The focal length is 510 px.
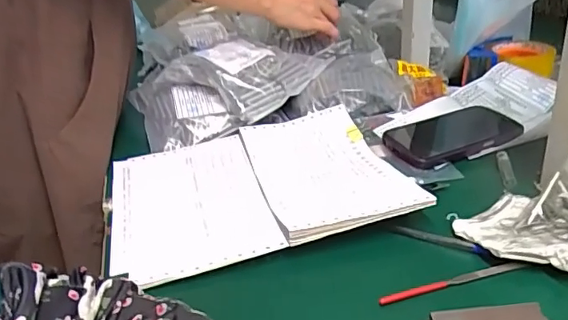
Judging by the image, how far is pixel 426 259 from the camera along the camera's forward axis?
449 mm

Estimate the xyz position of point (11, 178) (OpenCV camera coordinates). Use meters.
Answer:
(-0.327, 0.022, 0.615)

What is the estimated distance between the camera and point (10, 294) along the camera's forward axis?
27.0 cm

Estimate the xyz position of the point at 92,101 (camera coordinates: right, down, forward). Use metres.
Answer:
(-0.242, -0.074, 0.649)

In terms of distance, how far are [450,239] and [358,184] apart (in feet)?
0.38

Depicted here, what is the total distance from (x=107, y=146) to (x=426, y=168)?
1.277 feet

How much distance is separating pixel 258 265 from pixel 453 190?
0.751ft

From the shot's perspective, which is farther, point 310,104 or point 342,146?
point 310,104

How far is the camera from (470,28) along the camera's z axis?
76.2 centimetres

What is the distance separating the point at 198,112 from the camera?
689 mm

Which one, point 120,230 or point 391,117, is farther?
point 391,117

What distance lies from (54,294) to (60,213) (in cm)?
36.5

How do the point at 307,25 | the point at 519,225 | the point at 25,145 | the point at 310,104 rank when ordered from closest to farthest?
the point at 519,225 → the point at 25,145 → the point at 310,104 → the point at 307,25

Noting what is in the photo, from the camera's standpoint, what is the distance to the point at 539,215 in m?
0.46

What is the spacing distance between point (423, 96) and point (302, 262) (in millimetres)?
348

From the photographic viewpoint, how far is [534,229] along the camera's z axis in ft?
1.50

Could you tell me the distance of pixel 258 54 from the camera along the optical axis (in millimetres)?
718

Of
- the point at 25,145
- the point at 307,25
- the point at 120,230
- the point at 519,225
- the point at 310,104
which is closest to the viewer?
the point at 519,225

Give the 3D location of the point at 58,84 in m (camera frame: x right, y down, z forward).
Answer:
(-0.277, -0.093, 0.629)

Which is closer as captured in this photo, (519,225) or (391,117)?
(519,225)

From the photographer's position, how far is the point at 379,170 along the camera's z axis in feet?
1.82

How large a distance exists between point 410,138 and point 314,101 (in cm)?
13.5

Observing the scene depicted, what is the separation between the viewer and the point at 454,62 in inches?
32.08
